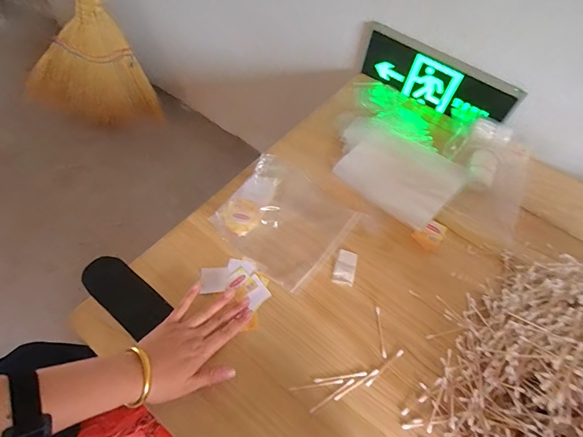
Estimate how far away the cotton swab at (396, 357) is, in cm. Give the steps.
Endpoints: (366, 386), (403, 350)
Actual size ≈ 7.1 cm
Size in the image = √((403 - 366)² + (386 - 350)²) = 52 px
Focal length ≈ 350 px
Depth = focal length × actual size / size in the image = 350 × 7.1 / 52 = 47.8 cm
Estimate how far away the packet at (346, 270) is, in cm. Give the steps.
Endpoints: (349, 251), (341, 284)
Actual size ≈ 5.5 cm
Size in the image = √((349 - 341)² + (284 - 251)²) = 34 px
Depth = focal length × actual size / size in the image = 350 × 5.5 / 34 = 56.6 cm
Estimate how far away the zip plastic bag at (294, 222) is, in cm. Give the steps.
Endpoints: (239, 187), (327, 258)
Actual size ≈ 19.3 cm
Size in the image = √((327 - 239)² + (258 - 187)²) = 113 px
Depth = focal length × actual size / size in the image = 350 × 19.3 / 113 = 59.8 cm
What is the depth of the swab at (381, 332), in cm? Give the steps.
Endpoints: (376, 306), (384, 359)
Actual size ≈ 7.8 cm
Size in the image = √((384 - 376)² + (359 - 306)²) = 54 px
Depth = focal length × actual size / size in the image = 350 × 7.8 / 54 = 50.6 cm
